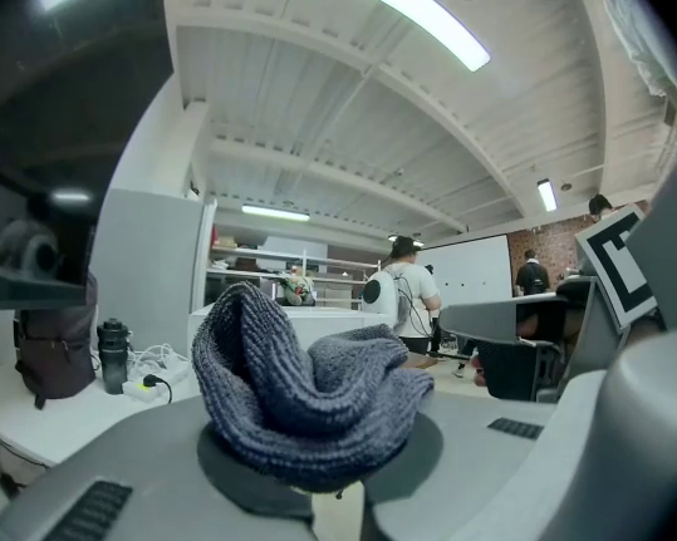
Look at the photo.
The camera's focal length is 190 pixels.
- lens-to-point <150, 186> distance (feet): 3.1
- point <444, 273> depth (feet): 7.4
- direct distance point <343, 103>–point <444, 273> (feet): 7.0
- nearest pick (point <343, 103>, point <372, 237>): point <343, 103>
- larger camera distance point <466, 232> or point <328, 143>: point <466, 232>
